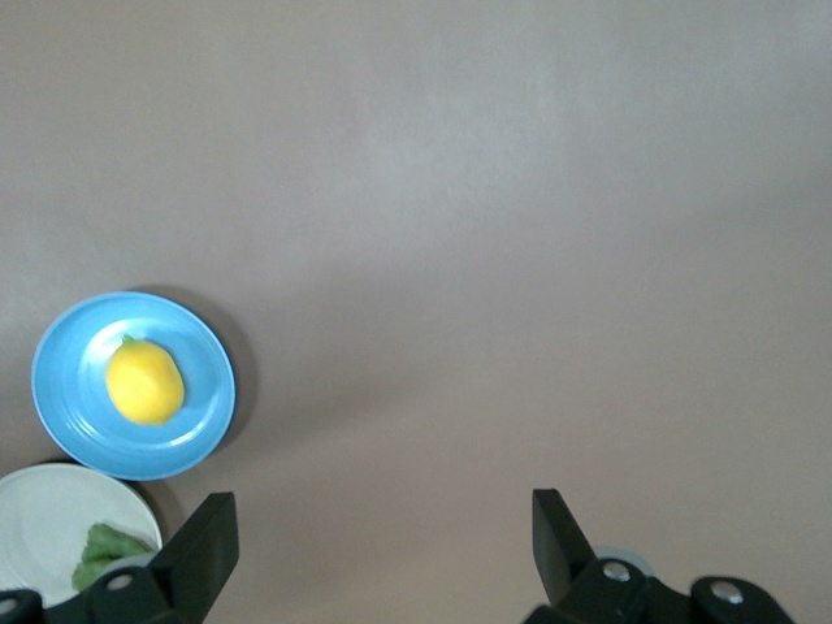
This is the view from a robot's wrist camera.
Is the tool tip left of the lemon at (146, 386)? no
Moving forward 20 cm along where it's aimed, does the hand stay short of the lemon at (146, 386)? yes
